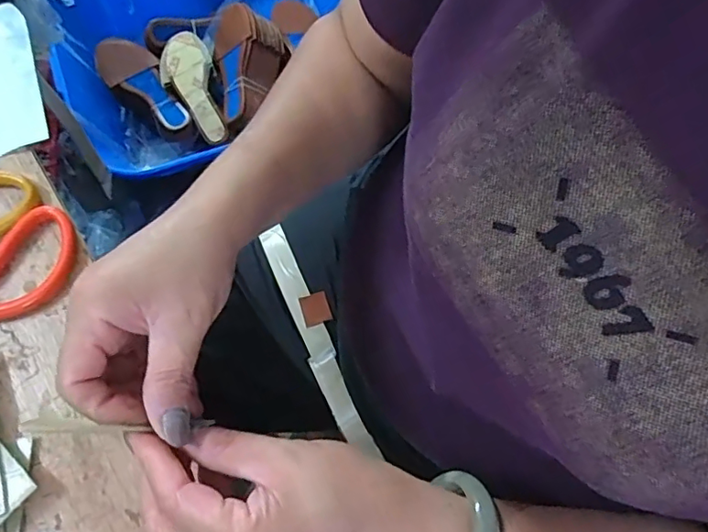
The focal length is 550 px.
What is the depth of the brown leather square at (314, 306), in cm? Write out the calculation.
Opposite edges: (311, 293), (320, 324)
Physical span: about 2.9 cm
Span in the image = sqrt((320 - 311)^2 + (324 - 293)^2) = 32 px
Depth = focal length * physical span / span in the image = 550 * 2.9 / 32 = 49.8 cm
